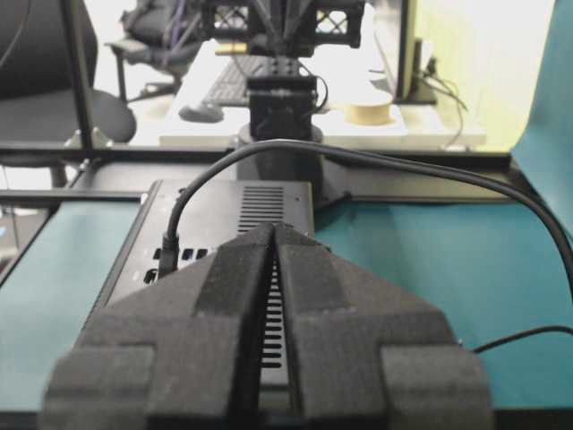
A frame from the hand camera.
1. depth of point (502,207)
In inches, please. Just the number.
24.7
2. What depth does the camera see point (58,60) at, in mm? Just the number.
1580
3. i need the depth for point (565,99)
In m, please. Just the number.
0.559
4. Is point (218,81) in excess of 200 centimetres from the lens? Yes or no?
no
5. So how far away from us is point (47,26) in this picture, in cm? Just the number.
152.7
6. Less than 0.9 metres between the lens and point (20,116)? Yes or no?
no
